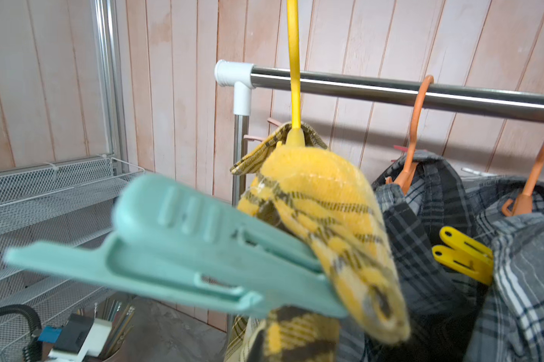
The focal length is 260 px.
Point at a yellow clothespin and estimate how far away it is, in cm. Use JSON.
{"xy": [467, 255], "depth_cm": 17.6}
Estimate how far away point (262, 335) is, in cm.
6.3
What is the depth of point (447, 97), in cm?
24.2
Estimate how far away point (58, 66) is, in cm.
57.5
